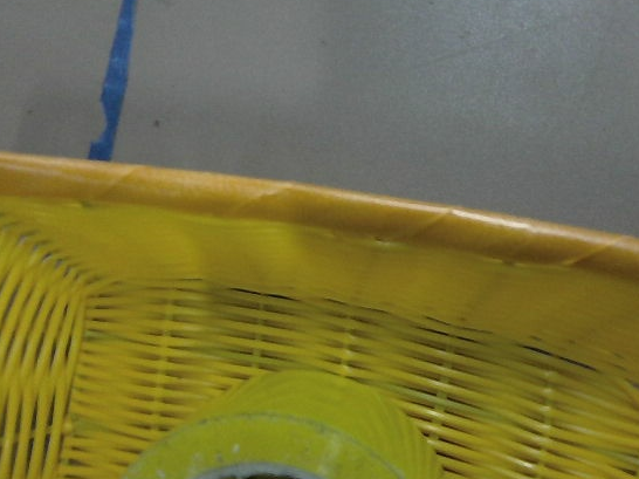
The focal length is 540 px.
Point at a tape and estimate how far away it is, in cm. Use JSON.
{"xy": [325, 431], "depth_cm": 15.4}
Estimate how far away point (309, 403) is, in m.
0.17
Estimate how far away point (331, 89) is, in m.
0.22
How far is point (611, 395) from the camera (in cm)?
19.2
